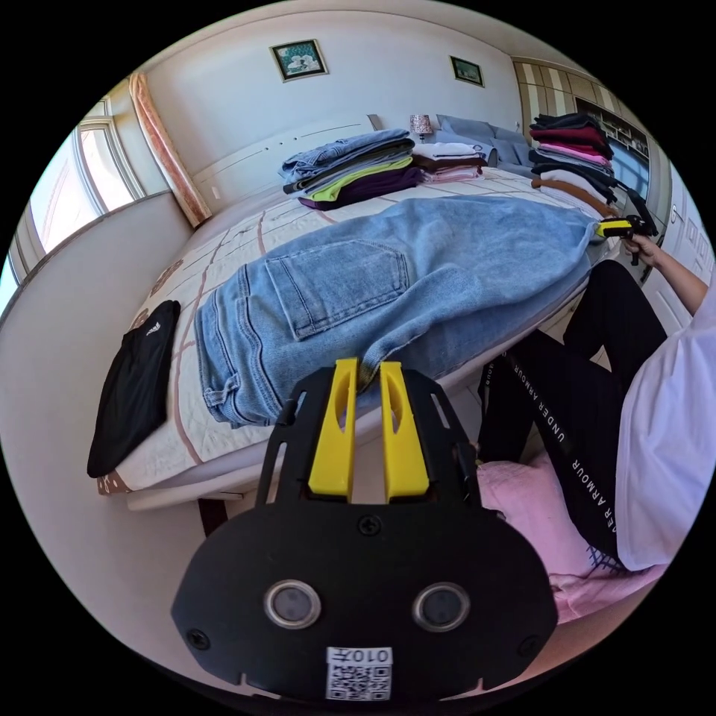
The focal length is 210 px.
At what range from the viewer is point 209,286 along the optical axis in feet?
1.515

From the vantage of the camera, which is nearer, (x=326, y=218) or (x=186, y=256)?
(x=326, y=218)

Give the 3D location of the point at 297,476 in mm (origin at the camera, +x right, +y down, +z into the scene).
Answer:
(-22, 38, 63)

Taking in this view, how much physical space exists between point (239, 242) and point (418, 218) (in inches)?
26.54

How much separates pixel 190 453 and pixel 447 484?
0.370 metres

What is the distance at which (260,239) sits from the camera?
1.871 ft

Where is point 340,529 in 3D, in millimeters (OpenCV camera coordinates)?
(-6, 44, 45)

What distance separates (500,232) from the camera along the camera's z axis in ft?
1.006

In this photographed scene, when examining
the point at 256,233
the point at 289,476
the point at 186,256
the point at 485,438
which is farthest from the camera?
the point at 186,256

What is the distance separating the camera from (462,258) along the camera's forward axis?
279mm

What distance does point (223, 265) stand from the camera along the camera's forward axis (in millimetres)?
529

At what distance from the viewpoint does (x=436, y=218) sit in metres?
0.307

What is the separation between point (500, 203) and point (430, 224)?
0.226 m

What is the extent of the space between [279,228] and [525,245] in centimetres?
70.0

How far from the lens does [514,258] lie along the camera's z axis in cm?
28.0

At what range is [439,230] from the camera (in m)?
0.291

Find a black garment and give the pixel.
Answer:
(133, 384)

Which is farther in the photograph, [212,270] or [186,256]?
[186,256]
